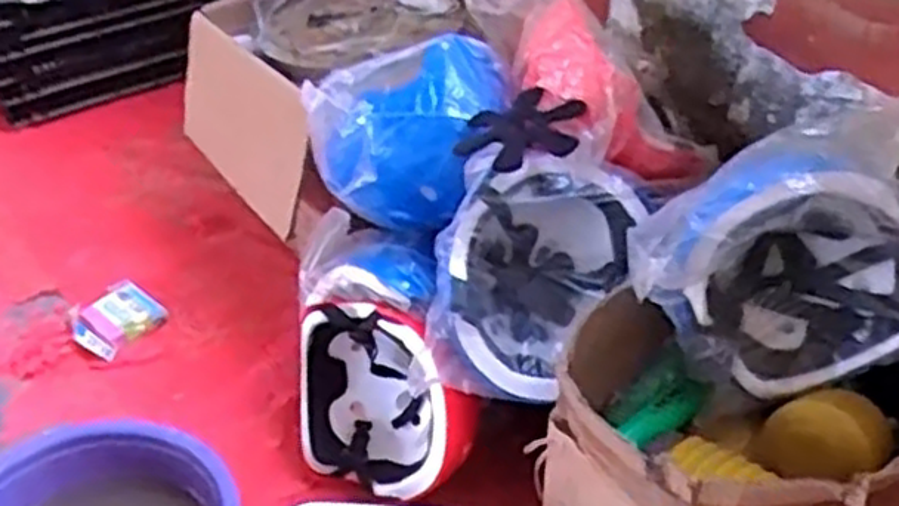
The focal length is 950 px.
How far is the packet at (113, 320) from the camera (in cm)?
127.8
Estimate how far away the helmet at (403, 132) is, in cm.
97.6
